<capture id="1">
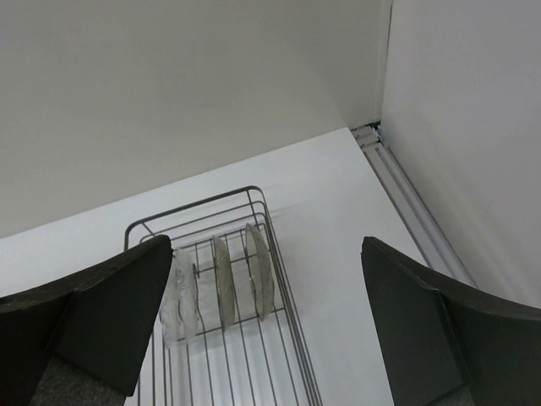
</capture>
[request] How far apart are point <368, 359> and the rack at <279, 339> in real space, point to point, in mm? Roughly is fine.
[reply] 138mm.
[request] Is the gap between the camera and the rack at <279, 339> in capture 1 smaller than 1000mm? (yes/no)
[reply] Yes.
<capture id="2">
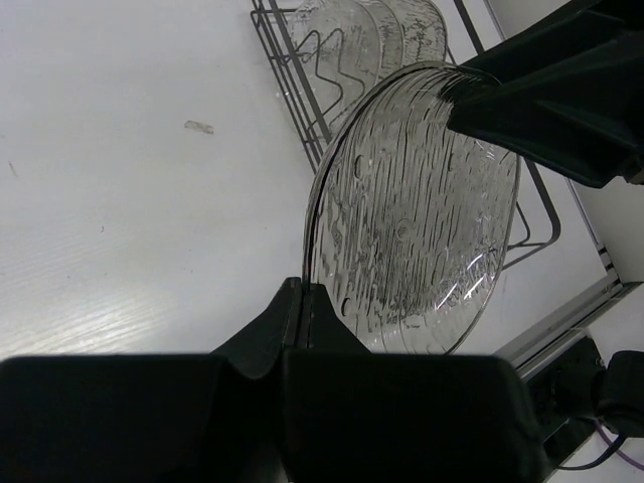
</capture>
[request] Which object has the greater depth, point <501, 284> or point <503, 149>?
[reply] Point <501, 284>.
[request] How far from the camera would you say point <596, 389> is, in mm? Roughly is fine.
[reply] 482mm.
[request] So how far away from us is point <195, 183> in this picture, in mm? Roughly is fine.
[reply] 413mm.
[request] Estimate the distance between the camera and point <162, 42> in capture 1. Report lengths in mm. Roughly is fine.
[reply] 512mm.
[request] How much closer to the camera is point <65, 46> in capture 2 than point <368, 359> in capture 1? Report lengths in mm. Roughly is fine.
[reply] 99mm.
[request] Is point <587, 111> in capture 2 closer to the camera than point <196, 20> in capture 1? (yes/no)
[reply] Yes.
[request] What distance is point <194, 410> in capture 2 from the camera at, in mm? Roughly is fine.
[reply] 34mm.
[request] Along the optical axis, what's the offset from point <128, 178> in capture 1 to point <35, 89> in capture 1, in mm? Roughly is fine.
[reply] -199mm.
